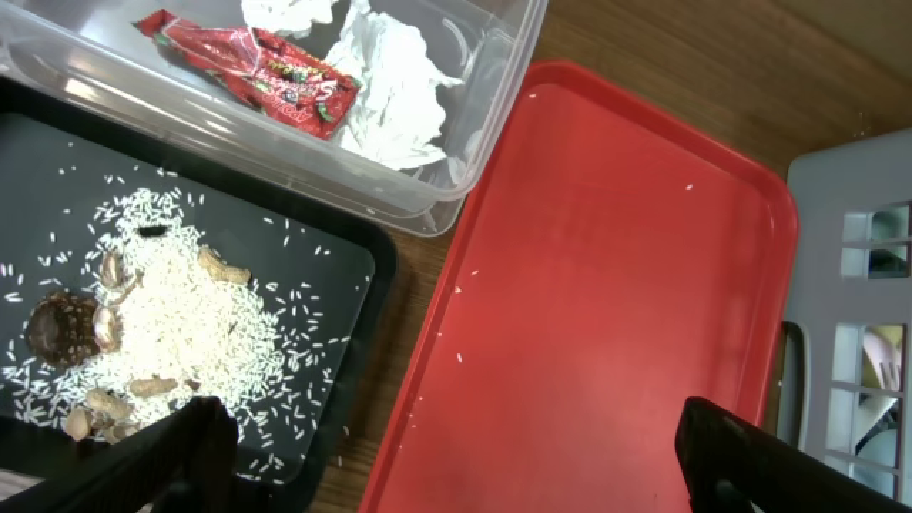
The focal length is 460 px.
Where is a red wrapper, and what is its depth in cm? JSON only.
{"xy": [274, 76], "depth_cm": 30.1}
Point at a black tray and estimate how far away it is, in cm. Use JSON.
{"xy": [43, 123], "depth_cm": 27.9}
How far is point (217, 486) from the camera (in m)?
0.090
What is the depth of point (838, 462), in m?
0.346
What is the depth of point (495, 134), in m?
0.251
